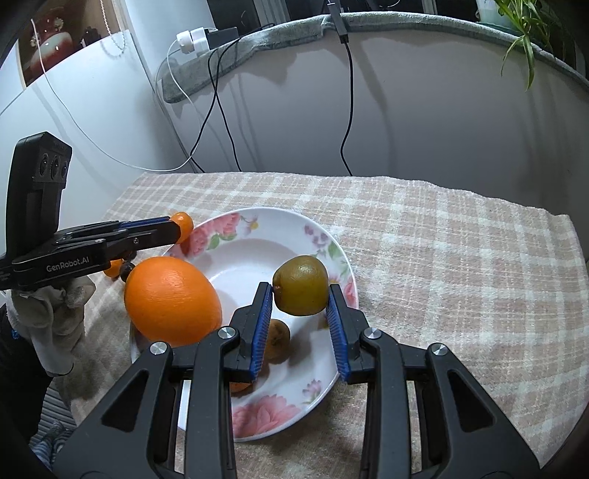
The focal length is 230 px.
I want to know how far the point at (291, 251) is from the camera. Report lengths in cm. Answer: 17.2 cm.
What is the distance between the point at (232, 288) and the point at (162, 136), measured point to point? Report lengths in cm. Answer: 53.7 cm.
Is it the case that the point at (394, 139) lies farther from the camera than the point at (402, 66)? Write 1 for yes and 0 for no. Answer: 1
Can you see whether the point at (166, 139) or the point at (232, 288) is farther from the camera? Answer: The point at (166, 139).
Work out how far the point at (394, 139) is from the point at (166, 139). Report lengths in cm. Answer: 55.6 cm.
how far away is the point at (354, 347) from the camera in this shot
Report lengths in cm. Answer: 7.2 cm.
